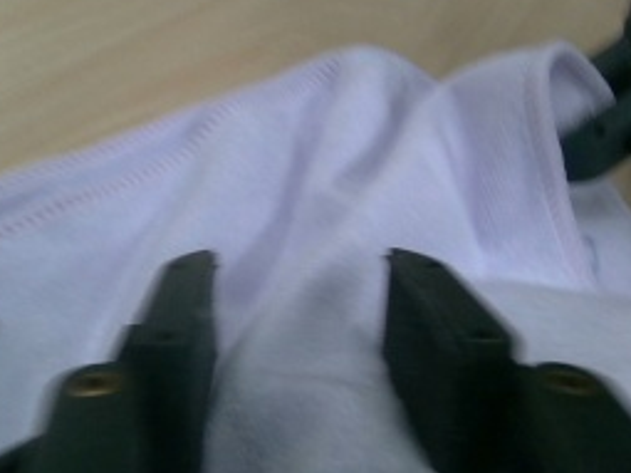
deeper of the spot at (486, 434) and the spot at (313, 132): The spot at (313, 132)
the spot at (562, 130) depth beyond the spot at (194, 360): 10.3 cm
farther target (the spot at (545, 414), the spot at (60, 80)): The spot at (60, 80)
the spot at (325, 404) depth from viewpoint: 9.2 cm
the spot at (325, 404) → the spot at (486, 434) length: 2.8 cm
